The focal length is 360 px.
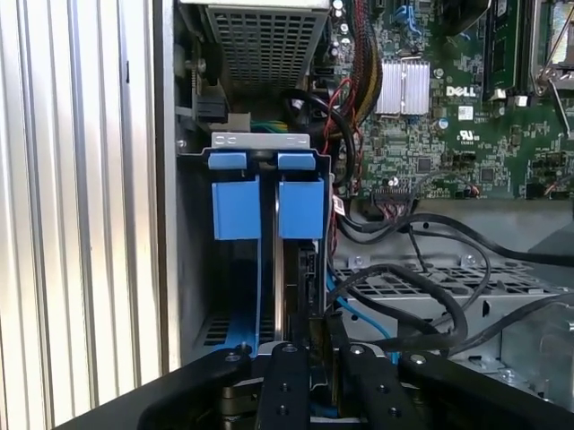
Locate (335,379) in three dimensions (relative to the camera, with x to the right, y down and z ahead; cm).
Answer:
(1.7, 5.4, 11.9)

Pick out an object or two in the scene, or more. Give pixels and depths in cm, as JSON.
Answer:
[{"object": "motherboard", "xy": [448, 117], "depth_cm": 30.2}]

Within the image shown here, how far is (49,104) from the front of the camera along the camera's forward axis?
0.30m

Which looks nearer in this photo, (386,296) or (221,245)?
(386,296)

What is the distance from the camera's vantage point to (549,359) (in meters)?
0.19

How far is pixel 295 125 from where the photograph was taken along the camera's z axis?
0.26 meters

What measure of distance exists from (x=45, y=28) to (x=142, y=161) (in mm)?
134

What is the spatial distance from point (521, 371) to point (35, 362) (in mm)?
380

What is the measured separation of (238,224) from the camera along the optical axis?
161 mm

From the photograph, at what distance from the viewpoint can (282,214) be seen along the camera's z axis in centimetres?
16.2

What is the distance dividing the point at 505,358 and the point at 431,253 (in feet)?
0.37

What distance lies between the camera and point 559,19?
0.30m

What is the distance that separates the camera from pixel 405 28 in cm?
29.2

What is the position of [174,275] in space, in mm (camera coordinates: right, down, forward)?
(-47, 23, 149)

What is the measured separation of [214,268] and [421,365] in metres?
0.20

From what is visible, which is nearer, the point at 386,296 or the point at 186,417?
the point at 186,417

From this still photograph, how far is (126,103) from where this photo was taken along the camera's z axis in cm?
30.6

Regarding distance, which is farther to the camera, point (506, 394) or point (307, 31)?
point (307, 31)
